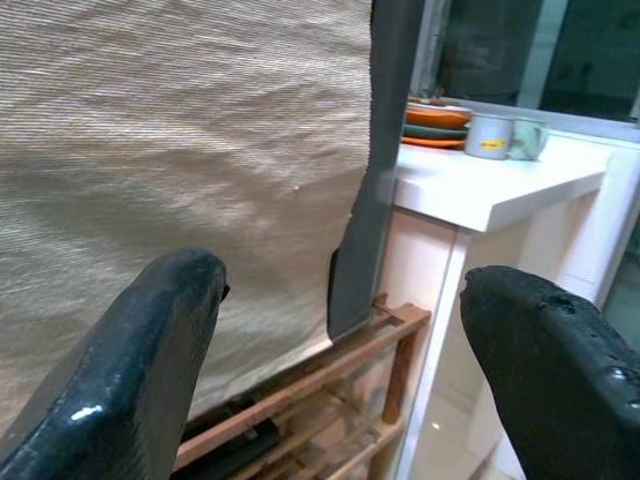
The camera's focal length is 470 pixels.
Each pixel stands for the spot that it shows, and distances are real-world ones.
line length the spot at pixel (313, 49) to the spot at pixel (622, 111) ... 887 millimetres.
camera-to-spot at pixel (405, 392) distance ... 669 millimetres.
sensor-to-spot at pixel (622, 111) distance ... 947 millimetres.
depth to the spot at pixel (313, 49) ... 317 millimetres.
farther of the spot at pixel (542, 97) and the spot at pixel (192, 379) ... The spot at pixel (542, 97).
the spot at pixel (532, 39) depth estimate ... 1016 millimetres.
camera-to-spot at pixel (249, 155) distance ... 306 millimetres.
